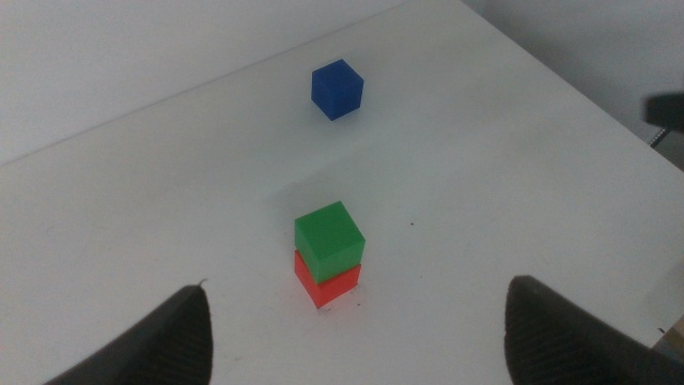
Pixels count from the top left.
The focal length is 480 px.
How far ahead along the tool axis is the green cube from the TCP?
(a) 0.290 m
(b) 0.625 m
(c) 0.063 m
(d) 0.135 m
a
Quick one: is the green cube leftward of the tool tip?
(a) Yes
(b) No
a
